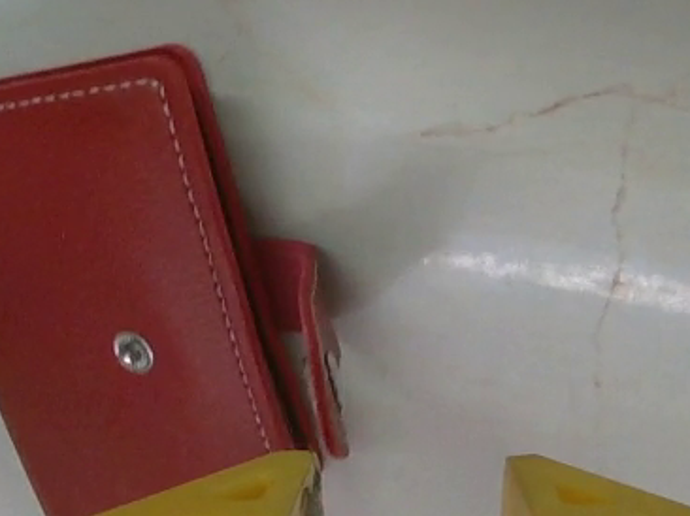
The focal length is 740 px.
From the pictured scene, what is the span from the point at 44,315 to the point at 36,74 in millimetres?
49

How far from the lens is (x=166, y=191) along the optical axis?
13.6 centimetres

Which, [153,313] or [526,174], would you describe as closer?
[526,174]

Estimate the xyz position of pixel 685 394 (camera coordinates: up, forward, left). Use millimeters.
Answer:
(-26, 138, -65)

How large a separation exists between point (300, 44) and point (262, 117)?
17mm

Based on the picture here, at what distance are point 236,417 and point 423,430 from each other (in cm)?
4.0

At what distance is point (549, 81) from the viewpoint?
120 mm

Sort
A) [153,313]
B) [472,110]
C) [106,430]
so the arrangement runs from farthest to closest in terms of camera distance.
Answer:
[106,430], [153,313], [472,110]

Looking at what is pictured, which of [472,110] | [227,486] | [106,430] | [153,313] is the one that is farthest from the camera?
[106,430]

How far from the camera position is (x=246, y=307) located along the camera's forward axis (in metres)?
0.142

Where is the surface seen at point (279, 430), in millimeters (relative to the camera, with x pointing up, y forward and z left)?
(-35, 153, 13)

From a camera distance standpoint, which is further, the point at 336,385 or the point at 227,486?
the point at 336,385

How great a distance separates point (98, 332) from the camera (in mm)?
156

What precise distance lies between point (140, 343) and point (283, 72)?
6.2cm

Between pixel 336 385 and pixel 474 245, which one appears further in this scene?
pixel 336 385

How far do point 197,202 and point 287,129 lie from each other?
0.022 meters

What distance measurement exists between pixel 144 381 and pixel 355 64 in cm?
7.9

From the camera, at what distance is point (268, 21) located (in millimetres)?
132

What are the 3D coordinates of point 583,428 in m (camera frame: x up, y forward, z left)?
(-0.035, 0.149, -0.048)

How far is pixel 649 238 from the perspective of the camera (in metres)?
0.126

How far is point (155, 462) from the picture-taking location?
0.554 ft

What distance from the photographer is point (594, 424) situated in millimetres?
147

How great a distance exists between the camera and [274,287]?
0.151m
